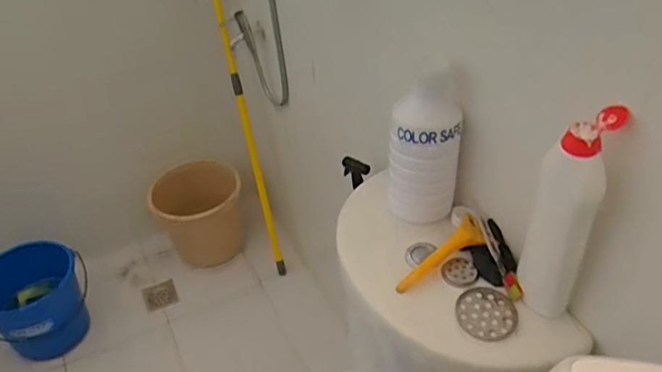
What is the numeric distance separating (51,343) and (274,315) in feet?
2.089

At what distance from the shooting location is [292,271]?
176.6cm

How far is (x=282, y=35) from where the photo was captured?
138.4cm

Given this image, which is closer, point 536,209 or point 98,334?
point 536,209

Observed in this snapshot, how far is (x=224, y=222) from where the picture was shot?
169.7cm

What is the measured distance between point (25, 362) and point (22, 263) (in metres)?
0.283

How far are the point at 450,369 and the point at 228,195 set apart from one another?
1.187 m

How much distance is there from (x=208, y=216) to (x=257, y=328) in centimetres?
37.0

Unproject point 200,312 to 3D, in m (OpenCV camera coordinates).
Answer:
(-0.401, 0.389, 1.680)

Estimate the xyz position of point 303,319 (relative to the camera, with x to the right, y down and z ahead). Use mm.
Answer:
(-83, 408, 1666)

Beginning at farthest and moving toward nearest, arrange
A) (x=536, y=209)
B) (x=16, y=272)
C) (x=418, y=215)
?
1. (x=16, y=272)
2. (x=418, y=215)
3. (x=536, y=209)

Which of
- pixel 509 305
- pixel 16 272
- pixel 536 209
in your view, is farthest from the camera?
pixel 16 272

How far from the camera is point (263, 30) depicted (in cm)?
141.9

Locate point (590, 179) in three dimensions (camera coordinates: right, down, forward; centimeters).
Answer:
(24.9, -0.7, 52.3)

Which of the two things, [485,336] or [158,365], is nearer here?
[485,336]

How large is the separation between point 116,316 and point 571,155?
1.496 metres

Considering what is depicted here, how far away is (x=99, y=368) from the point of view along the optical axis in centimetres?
159.3

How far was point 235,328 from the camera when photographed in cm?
165.3

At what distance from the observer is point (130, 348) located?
62.98 inches

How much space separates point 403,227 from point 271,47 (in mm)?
834

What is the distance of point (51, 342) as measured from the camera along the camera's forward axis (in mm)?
1548

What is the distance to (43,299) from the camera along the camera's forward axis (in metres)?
1.567

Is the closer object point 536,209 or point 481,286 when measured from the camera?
point 536,209
